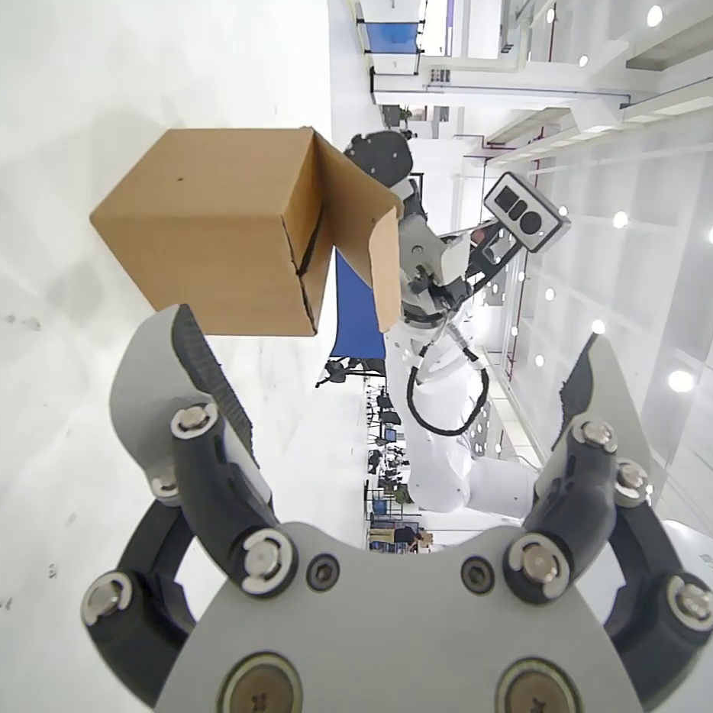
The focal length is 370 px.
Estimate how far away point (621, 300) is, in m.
4.724
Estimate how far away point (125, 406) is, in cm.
7.6
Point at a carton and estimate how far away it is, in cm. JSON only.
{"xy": [213, 229], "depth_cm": 14.6}
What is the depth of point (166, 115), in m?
0.188
